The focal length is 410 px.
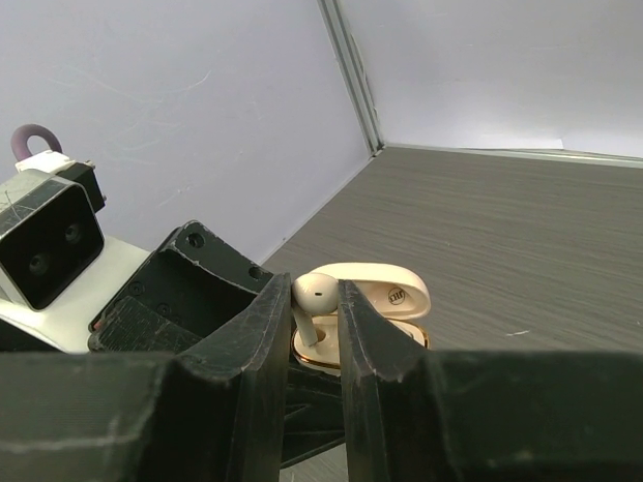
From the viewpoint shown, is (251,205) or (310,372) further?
(251,205)

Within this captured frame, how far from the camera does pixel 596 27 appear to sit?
52.8cm

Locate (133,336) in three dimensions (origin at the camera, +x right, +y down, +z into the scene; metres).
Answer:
(-0.071, 0.036, 0.152)

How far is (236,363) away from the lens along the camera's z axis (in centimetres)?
7.5

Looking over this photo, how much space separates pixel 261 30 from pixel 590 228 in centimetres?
59.2

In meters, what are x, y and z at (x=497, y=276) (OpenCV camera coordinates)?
(0.223, 0.045, 0.511)

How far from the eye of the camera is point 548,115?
647mm

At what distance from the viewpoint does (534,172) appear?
63.4 centimetres

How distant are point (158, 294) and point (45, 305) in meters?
0.043

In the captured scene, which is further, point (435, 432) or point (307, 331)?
point (307, 331)

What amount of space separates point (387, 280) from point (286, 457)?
3.55 inches

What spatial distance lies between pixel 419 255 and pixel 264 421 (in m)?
0.535

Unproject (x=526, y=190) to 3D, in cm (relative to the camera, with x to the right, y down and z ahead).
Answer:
(30.9, -7.6, 60.9)

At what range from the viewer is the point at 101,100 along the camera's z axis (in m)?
0.557

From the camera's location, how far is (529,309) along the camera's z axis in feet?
1.512

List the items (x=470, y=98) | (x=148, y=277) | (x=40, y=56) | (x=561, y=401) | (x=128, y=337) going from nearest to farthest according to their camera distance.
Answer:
(x=561, y=401) → (x=128, y=337) → (x=148, y=277) → (x=40, y=56) → (x=470, y=98)

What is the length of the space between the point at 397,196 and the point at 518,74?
0.878 feet

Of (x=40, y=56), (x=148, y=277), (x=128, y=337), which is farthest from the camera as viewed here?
(x=40, y=56)

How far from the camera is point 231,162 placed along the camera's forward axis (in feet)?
2.338

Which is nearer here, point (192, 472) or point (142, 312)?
point (192, 472)

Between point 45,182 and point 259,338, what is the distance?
12.1cm

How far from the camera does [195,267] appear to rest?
0.181 meters

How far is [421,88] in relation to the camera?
777mm
